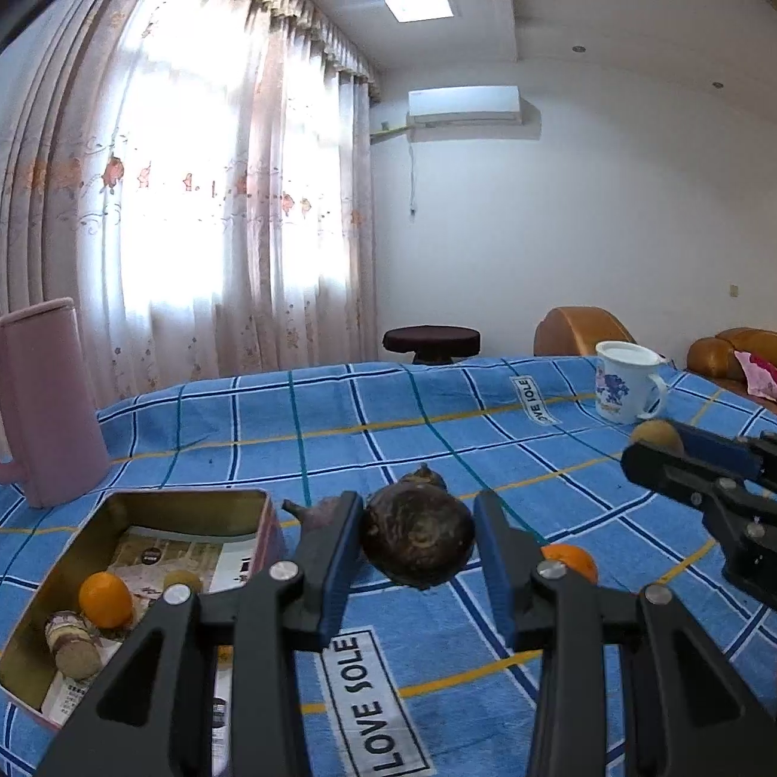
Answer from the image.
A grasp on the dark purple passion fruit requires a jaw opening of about 3.6cm.
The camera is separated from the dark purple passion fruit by 10.6cm.
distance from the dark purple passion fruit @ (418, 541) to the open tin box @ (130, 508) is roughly 26.0cm
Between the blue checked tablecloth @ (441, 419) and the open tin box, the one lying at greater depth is the blue checked tablecloth.
